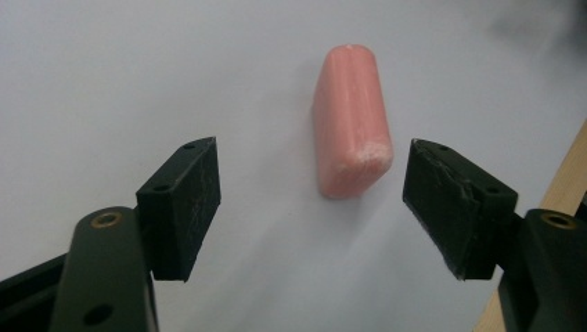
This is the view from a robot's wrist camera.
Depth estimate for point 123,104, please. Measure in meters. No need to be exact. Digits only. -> 0.20
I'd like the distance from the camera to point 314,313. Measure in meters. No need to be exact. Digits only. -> 0.16
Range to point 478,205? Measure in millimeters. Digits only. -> 73
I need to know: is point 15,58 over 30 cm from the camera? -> no
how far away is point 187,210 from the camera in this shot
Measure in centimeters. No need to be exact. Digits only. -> 8
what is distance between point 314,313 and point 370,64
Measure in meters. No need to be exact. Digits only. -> 0.14
